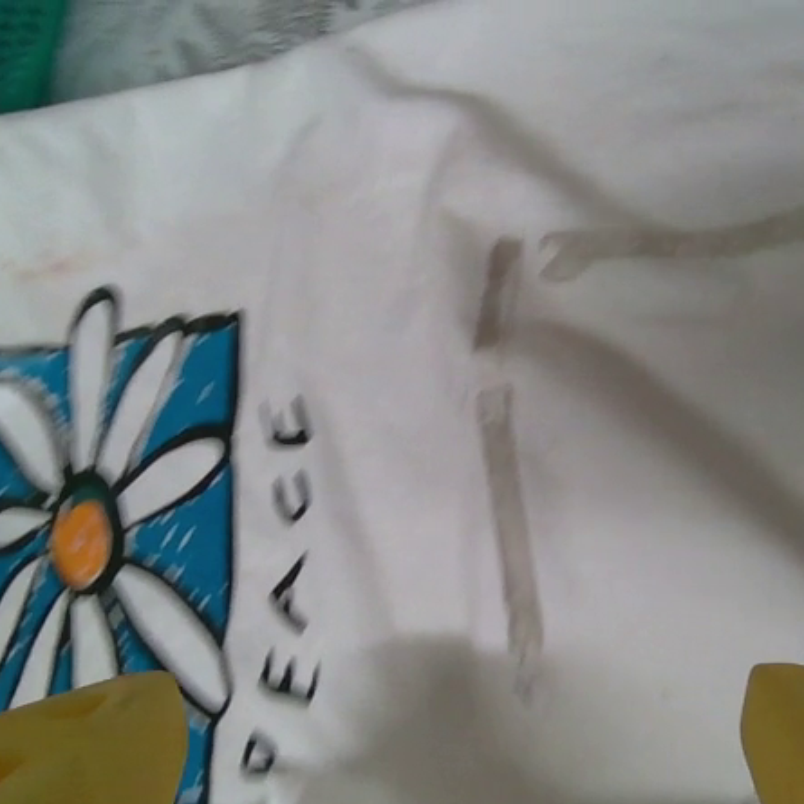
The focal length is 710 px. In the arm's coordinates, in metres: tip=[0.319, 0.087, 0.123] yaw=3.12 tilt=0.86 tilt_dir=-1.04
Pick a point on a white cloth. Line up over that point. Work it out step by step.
White cloth: pixel (772, 432)
Where the gripper would land: (677, 661)
Offset right in the image ≈ 0.030 m
Offset up in the image ≈ 0.057 m
Image right, in the arm's axes = (cos(yaw), sin(yaw)) = (cos(3.12), sin(3.12)) = (-1.000, 0.022)
Image up, in the arm's axes = (-sin(yaw), cos(yaw)) = (-0.022, -1.000)
Move = offset right × image right + offset up × image up = 0.030 × (-1.000, 0.022) + 0.057 × (-0.022, -1.000) = (-0.031, -0.056) m
Goal = tip + move = (0.319, 0.087) + (-0.031, -0.056) = (0.288, 0.031) m
Distance to move = √((-0.031)² + (-0.056)²) = 0.064 m
Lined up before moving (within 0.02 m)? 0.064 ≥ 0.02, so no
